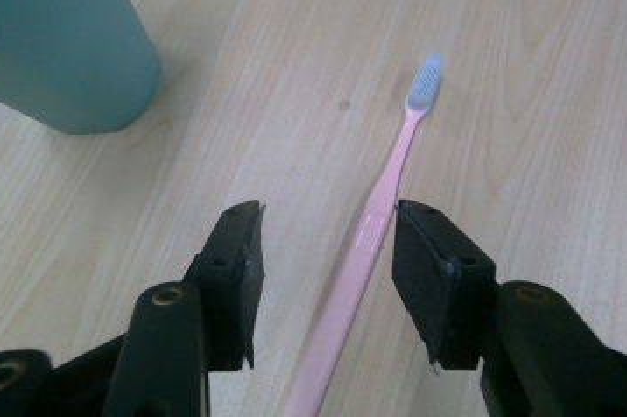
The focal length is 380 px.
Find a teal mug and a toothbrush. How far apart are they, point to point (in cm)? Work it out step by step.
Teal mug: pixel (53, 53), depth ≈ 14.3 cm
Toothbrush: pixel (337, 316), depth ≈ 16.5 cm
Difference across the image ≈ 15.3 cm
Depth difference = 16.5 − 14.3 = 2.2 cm
Straight-line distance = √(difference across the image² + depth difference²) = √(15.3² + 2.2²) = 15.5 cm
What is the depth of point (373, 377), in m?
0.16
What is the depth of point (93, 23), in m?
0.15
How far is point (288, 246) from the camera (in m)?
0.18
